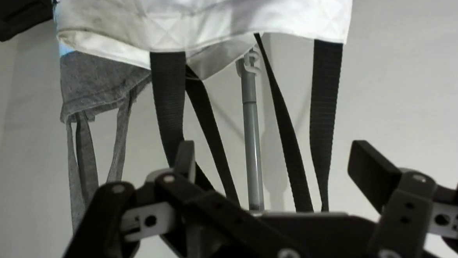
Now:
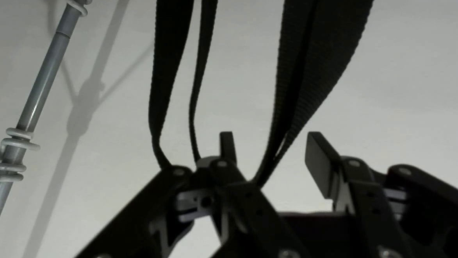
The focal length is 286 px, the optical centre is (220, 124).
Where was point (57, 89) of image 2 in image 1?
[237, 151]
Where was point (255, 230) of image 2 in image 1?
on the gripper
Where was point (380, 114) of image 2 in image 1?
out of view
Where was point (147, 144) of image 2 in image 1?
hidden
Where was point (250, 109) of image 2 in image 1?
out of view
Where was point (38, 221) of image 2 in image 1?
out of view
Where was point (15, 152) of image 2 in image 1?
hidden
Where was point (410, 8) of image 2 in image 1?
out of view
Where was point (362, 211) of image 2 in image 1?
on the gripper
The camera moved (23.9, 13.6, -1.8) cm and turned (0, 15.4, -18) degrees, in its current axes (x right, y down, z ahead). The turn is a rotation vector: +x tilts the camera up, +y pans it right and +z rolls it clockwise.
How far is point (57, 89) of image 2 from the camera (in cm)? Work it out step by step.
Same point in image 1: (237, 151)
Lens distortion: small
With the camera's turn undone = (237, 151) rotated by (0, -15.4, 18) degrees = (151, 143)
Parallax in x = 151 - 57 = 94 px
Pixels from centre = 151 - 220 = -69 px
Depth = (focal length * move right - pixels from centre * move ahead) / parallax = (286 * 23.9 - (-69) * (-1.8)) / 94 = (6835.4 - 124.2) / 94 = 6711.2 / 94 = 71.4 cm
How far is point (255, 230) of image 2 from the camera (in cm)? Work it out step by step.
Same point in image 1: it moves with the camera, so can't triangulate
Depth ≈ 7.9 cm
